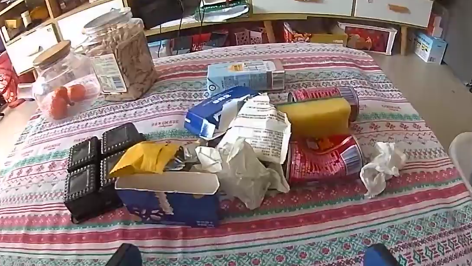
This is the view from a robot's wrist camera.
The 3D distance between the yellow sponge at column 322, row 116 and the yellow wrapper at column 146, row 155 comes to 18.6 cm.
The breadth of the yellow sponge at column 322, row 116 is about 4.4 cm.
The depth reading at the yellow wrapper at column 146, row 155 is 22.5 cm.
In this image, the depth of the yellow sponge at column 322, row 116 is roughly 28.1 cm.
